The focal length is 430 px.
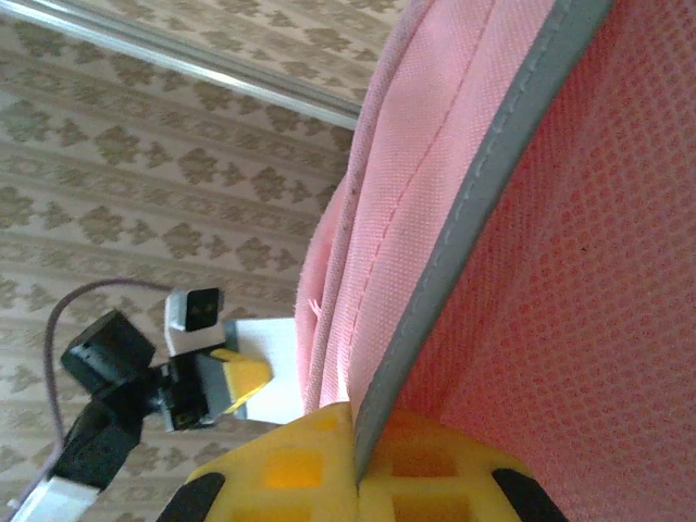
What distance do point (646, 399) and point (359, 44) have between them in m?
0.613

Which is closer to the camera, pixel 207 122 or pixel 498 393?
pixel 498 393

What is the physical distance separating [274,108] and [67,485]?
675mm

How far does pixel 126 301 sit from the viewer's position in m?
0.764

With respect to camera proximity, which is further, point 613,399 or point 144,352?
point 144,352

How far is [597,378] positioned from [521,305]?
27 millimetres

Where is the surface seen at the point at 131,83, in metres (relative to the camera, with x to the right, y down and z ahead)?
(-0.381, -0.307, 0.727)

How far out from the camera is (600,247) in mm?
103

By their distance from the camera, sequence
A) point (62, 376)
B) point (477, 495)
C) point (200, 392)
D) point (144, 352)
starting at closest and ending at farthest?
1. point (477, 495)
2. point (200, 392)
3. point (144, 352)
4. point (62, 376)

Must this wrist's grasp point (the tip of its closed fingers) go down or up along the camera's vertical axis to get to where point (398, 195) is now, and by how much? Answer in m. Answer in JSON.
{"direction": "up", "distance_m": 0.052}

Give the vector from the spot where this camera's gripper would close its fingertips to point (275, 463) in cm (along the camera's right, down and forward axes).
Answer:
(-1.4, -0.2, -2.4)

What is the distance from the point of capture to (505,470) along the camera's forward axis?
0.062 metres

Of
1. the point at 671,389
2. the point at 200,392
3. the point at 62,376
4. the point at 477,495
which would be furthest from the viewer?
the point at 62,376

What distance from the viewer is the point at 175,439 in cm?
82.0

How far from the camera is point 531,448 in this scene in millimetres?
108

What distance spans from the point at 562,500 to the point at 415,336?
0.250 ft

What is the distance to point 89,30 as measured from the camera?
67.6 centimetres

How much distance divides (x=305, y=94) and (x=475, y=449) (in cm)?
83.1

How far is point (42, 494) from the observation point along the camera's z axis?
0.411 meters

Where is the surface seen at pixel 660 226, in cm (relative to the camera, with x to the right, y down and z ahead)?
(7.2, -0.8, 9.8)

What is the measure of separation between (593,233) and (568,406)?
44mm

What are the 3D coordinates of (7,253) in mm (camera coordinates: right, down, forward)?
(-564, -11, 687)

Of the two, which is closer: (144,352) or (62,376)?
(144,352)

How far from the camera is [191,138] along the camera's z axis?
2.543ft

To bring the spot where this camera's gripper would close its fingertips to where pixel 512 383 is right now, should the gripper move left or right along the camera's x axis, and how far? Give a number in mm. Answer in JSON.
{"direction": "right", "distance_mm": 40}

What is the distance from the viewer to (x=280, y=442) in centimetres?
7.3

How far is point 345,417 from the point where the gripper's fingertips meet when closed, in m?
0.013
